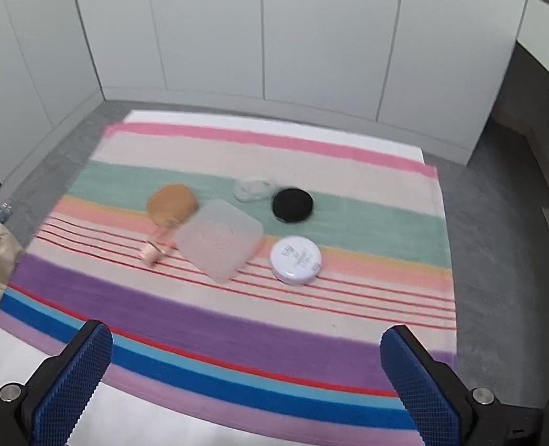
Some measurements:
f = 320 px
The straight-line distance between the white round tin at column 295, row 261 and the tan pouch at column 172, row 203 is 17.4 centimetres.
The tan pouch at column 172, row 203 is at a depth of 39.8 centimetres.
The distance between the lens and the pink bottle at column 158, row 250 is 35.2 centimetres.
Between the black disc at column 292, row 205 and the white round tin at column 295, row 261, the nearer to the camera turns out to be the white round tin.
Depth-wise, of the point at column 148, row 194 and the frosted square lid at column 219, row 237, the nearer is the frosted square lid at column 219, row 237.
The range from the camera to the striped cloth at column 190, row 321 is 31.7 centimetres.
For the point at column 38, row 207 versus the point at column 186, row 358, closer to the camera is the point at column 186, row 358.
